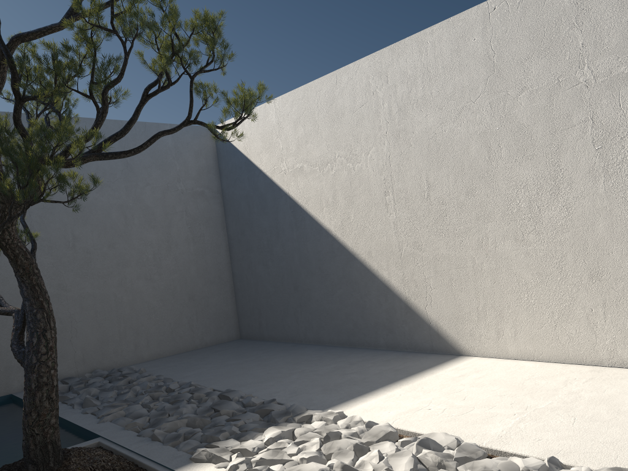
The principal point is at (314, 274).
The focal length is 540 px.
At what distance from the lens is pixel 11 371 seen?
5288 mm

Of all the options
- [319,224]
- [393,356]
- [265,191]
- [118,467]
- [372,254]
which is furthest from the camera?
[265,191]

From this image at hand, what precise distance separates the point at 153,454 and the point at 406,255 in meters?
2.82

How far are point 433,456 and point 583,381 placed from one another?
1.54 meters

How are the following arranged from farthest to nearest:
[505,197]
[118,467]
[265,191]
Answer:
[265,191]
[505,197]
[118,467]

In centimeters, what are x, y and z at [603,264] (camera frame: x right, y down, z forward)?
(198, -7, 371)

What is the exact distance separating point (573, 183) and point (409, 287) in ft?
5.50

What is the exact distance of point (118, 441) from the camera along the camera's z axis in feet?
11.1

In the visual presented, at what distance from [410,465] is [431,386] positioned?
1429mm

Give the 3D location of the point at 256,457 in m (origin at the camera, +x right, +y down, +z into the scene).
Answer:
(-0.29, 0.93, 2.77)

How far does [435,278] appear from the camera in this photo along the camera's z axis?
473 cm

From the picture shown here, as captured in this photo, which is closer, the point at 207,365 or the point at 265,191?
the point at 207,365

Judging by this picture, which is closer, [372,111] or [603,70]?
[603,70]

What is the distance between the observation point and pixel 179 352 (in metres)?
6.49

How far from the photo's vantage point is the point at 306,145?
5719 mm

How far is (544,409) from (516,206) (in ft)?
5.48

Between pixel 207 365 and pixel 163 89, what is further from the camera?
pixel 207 365

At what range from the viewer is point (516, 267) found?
4.17 meters

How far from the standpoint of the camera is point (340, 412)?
336 centimetres

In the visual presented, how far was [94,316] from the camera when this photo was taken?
5.84 metres

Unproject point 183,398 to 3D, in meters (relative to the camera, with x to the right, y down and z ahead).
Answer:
(-1.02, 0.96, 4.22)

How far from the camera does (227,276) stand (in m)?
7.00

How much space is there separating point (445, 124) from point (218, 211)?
3.41 metres
